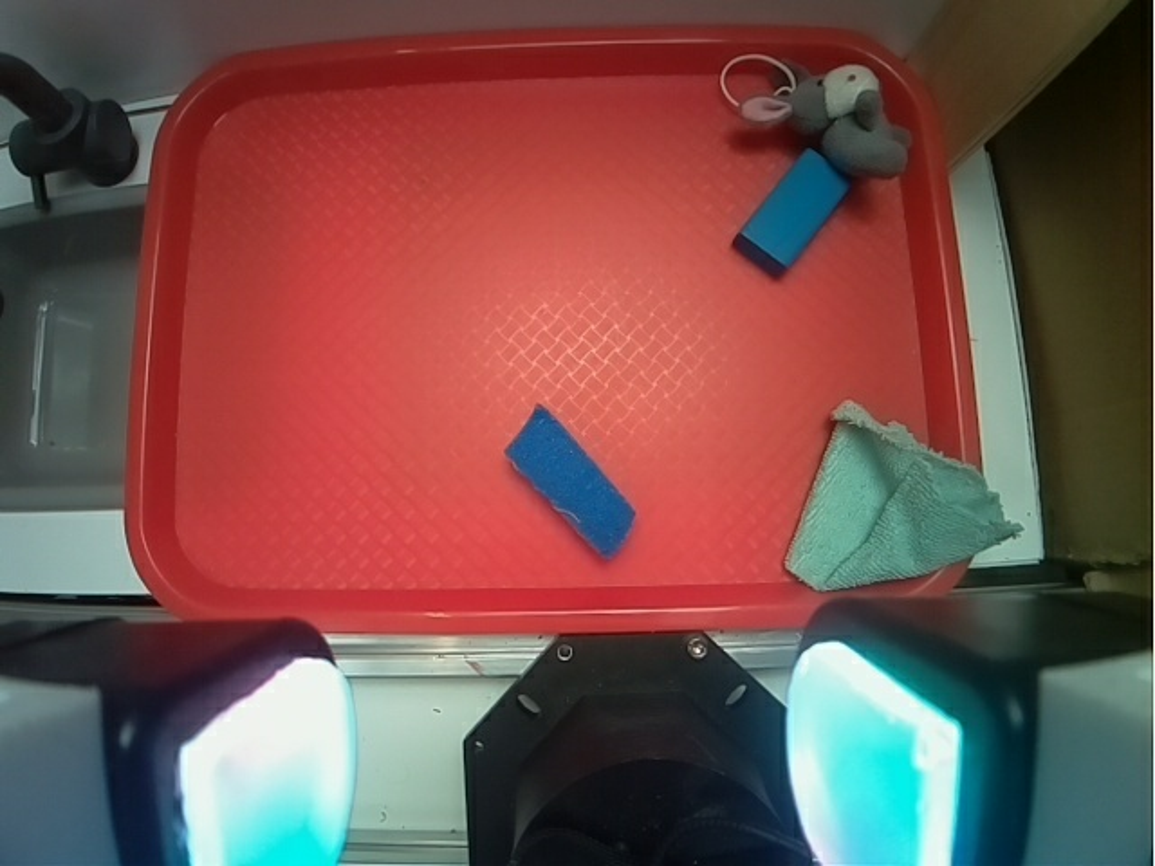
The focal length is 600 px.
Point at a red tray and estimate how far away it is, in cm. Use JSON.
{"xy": [544, 55], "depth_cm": 31.8}
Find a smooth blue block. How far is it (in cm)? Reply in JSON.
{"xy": [791, 211], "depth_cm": 31.0}
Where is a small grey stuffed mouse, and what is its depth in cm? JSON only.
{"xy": [840, 118], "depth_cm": 30.1}
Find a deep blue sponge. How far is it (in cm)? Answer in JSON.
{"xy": [569, 480], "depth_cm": 29.4}
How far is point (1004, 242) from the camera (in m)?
0.320
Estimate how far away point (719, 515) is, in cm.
30.3
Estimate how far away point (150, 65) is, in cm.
32.5
